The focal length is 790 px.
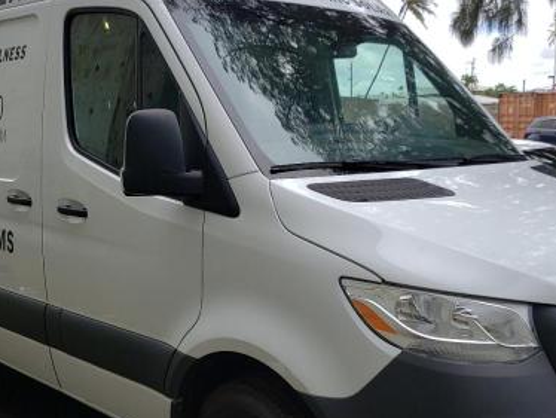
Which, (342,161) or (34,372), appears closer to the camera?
(342,161)

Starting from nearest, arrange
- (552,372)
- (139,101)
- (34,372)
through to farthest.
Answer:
1. (552,372)
2. (139,101)
3. (34,372)

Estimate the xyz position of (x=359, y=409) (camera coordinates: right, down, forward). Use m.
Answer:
(0.24, 0.60, 2.32)

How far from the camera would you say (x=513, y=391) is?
220 cm

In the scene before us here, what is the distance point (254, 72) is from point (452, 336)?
1.34 m

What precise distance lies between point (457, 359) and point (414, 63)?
1.91 m

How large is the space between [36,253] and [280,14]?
1.57 m

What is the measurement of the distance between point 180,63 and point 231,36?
280 millimetres

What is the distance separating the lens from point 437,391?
2.20 m

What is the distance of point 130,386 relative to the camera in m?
3.21

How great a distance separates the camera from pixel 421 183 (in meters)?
2.84

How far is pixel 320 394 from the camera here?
240 centimetres

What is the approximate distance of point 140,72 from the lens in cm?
323

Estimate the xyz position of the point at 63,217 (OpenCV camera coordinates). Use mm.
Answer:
(-946, 40, 3504)

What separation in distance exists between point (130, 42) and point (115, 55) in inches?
5.3

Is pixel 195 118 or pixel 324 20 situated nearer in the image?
pixel 195 118

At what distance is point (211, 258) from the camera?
9.18ft

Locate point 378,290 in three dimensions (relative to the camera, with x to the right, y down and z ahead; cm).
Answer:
(30, 24, 233)

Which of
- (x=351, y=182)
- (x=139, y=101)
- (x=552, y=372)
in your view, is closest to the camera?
(x=552, y=372)

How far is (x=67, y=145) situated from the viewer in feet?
11.6

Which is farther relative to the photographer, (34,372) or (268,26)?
(34,372)

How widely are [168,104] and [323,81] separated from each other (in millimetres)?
637

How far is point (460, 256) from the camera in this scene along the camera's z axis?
2334mm
